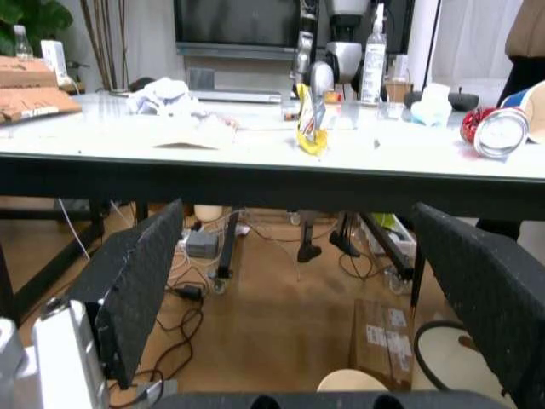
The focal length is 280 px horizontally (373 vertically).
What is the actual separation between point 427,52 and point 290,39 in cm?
118.4

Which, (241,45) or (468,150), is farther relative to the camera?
(241,45)

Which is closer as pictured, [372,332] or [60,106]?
[60,106]

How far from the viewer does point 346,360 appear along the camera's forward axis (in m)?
1.16

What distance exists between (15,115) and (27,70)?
11.7cm

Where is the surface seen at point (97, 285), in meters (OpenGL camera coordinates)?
(-0.046, -0.016, -0.072)

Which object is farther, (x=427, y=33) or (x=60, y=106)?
(x=427, y=33)

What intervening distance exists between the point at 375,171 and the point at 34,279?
1.63 m

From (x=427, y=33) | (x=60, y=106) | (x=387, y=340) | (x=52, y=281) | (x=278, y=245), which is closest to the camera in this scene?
(x=60, y=106)

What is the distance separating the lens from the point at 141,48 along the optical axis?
8.417ft

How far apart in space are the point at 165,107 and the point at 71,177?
280 mm

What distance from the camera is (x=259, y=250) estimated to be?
5.984 ft

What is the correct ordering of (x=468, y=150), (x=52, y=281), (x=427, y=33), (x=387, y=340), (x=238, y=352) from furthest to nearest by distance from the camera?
(x=427, y=33), (x=52, y=281), (x=238, y=352), (x=387, y=340), (x=468, y=150)

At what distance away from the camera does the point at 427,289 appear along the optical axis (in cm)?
149.9

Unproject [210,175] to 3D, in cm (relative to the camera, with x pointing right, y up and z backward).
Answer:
(-7.2, 2.7, -32.5)

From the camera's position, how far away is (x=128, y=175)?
0.33 meters

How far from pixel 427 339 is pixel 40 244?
7.014 feet

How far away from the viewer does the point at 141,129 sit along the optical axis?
0.45 m

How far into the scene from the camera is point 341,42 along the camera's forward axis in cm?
113.0

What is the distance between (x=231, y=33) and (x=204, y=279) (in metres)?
1.68

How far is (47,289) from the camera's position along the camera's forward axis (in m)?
1.38

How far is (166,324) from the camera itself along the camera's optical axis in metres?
1.27

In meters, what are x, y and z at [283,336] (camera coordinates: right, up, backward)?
(0.052, -0.450, -1.255)
